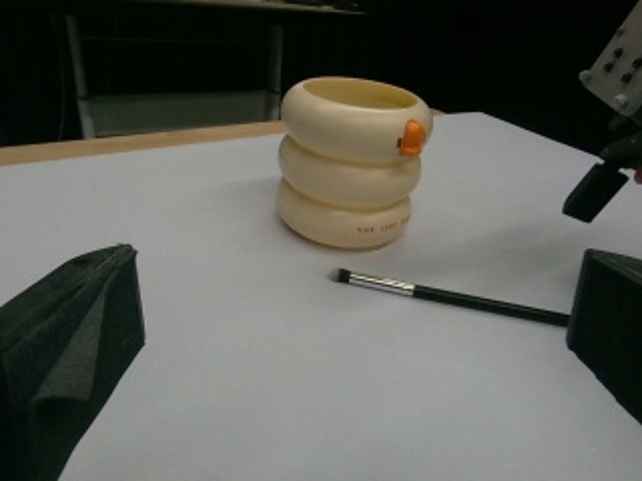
From this vantage point, how far off is the cream holder at (350, 167), in inches? No need to be exact. Tell me briefly. Answer: 11 inches.
Which is nearer to the camera, would you say: point (153, 207) or point (624, 451)? Tell me briefly. Answer: point (624, 451)
How far back from the lens is point (127, 205), in inches? No need to be exact. Tell me briefly. Answer: Looks like 13 inches.
Point (261, 51) and point (153, 199): which one is nearer to the camera? Answer in a sentence. Answer: That would be point (153, 199).
Give the 3D distance separating point (153, 207) and point (358, 153). [inches] No need to be exact. Tell me briefly. Answer: About 7 inches, straight-line.
